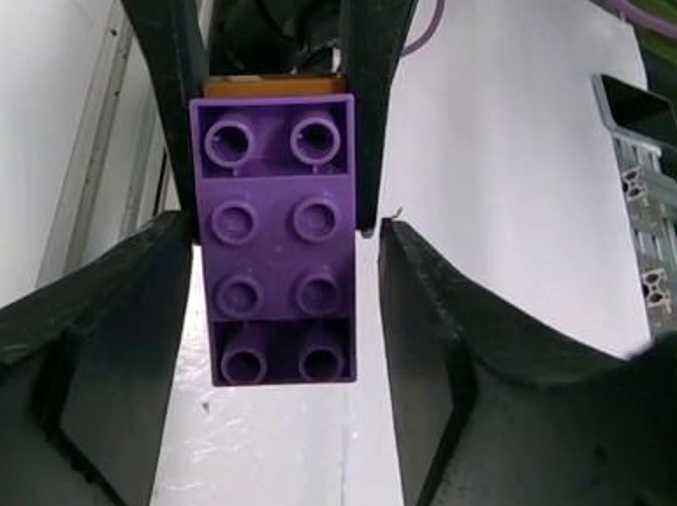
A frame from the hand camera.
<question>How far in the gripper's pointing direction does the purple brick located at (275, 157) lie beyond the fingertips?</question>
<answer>0.005 m</answer>
